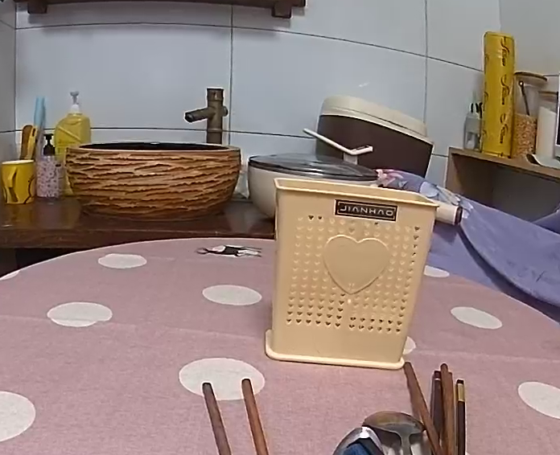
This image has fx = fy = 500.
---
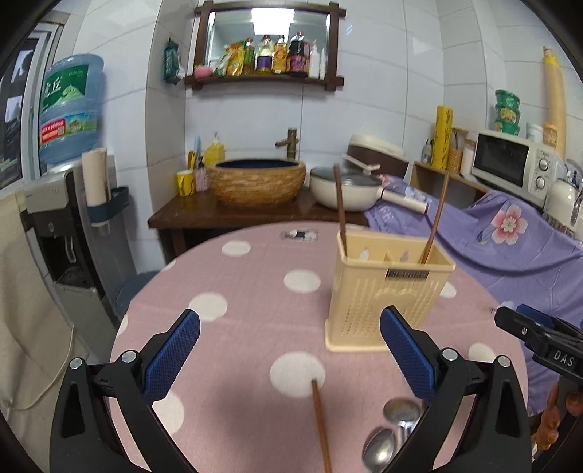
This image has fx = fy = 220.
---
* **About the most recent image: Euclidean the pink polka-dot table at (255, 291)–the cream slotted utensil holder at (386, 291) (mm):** 245
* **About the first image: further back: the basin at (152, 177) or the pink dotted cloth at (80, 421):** basin
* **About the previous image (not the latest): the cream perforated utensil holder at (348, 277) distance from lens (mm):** 425
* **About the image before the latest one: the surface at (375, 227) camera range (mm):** 416
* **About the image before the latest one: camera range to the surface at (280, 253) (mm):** 421
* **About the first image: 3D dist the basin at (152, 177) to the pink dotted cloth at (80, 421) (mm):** 659
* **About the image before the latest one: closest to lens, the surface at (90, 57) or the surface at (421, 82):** surface at (90, 57)
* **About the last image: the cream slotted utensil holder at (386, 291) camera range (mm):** 231
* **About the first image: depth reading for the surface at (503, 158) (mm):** 1247
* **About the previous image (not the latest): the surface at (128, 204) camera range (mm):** 933
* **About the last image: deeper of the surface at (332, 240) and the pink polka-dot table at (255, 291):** surface at (332, 240)
